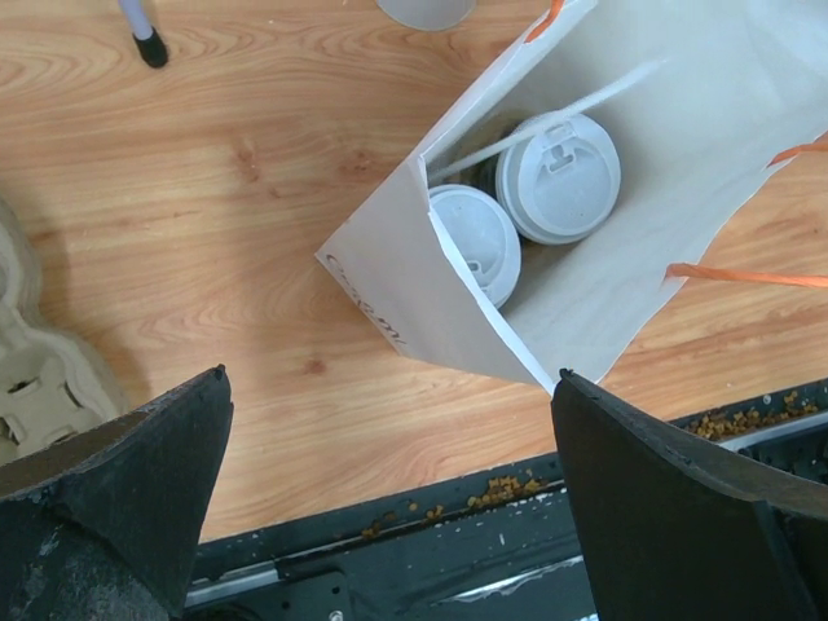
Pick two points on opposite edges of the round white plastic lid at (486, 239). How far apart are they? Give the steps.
Actual span ≈ 7.5 cm
Edge pixels: (453, 185), (514, 285)
Span in the image = √((514 - 453)² + (285 - 185)²) = 117 px
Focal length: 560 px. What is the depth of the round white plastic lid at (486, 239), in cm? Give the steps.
Depth = focal length · actual span / span in the image = 560 · 7.5 / 117 = 35.9 cm
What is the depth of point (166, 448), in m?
0.105
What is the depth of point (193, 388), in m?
0.122
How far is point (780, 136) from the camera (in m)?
0.267
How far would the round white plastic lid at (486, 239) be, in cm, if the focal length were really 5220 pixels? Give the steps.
Depth = focal length · actual span / span in the image = 5220 · 7.5 / 117 = 334.6 cm
